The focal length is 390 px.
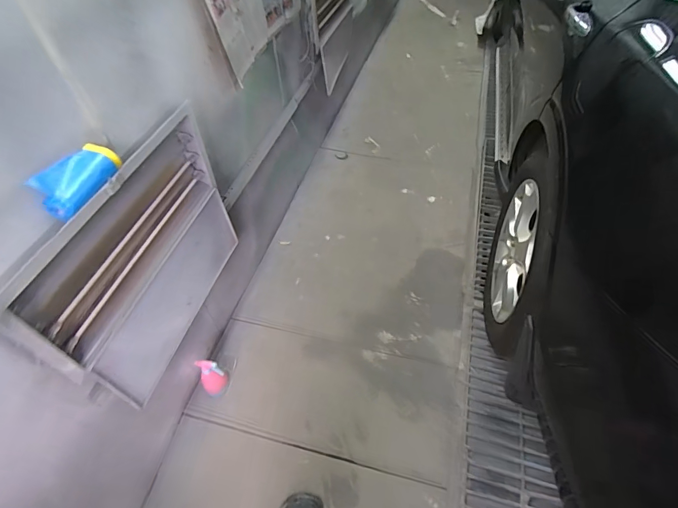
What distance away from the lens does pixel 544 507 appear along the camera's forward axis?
115.4 cm

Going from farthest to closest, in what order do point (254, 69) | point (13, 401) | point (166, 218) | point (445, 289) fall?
1. point (445, 289)
2. point (254, 69)
3. point (166, 218)
4. point (13, 401)

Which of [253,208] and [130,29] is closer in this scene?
[130,29]

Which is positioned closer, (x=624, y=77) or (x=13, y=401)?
(x=13, y=401)

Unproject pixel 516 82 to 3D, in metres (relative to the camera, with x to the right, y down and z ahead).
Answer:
(0.894, -0.868, 1.955)

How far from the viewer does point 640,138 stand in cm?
101.6

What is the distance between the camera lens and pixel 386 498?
1.189 meters

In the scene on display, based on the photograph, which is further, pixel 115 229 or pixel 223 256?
pixel 223 256

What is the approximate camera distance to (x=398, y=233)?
1.918 metres

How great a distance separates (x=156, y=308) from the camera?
1.079 meters

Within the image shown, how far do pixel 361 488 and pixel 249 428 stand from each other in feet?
1.366

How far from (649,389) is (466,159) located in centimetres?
159.7

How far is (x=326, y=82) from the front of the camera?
6.681 ft

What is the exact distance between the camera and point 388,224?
1.970 metres

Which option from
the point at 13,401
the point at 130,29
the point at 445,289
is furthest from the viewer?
the point at 445,289

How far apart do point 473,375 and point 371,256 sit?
2.231ft

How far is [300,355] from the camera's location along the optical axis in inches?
58.40

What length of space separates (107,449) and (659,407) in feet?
4.453

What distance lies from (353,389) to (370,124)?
5.378 ft

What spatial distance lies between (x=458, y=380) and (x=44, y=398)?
122.3 centimetres

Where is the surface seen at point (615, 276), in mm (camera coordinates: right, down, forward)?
(780, 62, 1093)

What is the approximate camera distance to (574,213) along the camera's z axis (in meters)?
1.255

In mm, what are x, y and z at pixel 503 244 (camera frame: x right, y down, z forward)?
(630, -38, 1483)
